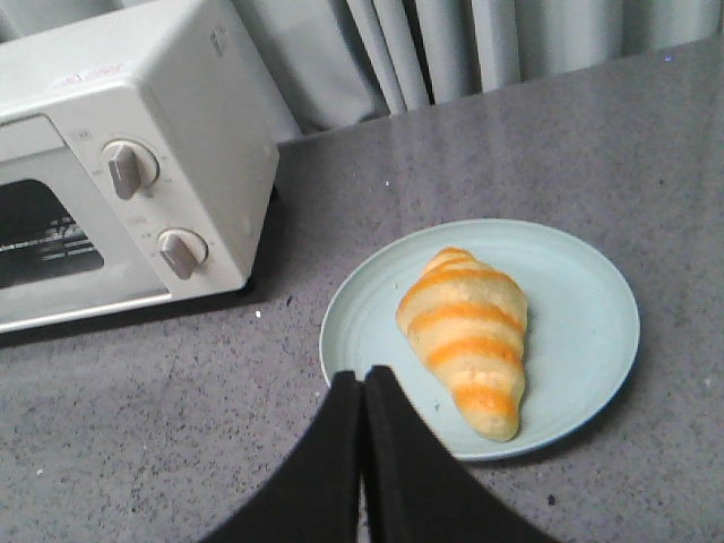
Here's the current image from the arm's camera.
Range to the pale green plate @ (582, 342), in centimetres? Round it. Return JSON.
=> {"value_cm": 35}
Do I correct left or right to get aligned with the pale green plate? Return JSON.
=> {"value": "right"}
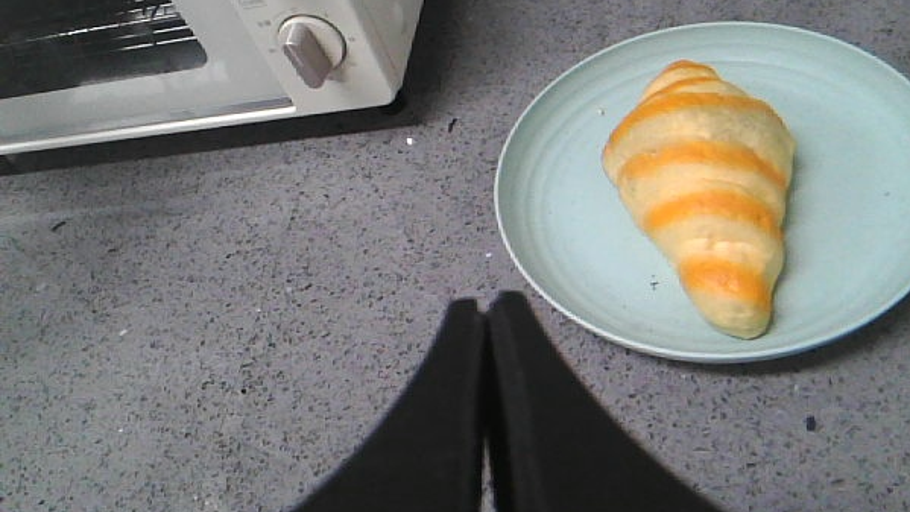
Range to the pale green plate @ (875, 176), in centimetres? Round it. Return JSON.
=> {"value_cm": 34}
Do I correct left or right to get aligned with the pale green plate? Return JSON.
=> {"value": "right"}
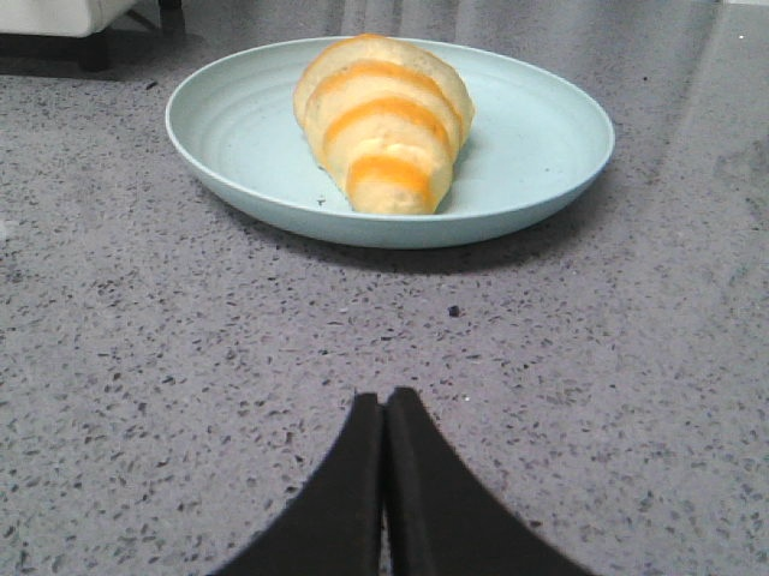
Range to the pale green plate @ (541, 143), in centimetres? Round it. Return JSON.
=> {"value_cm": 30}
Do I correct left or right to get aligned with the pale green plate? Return JSON.
=> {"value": "right"}
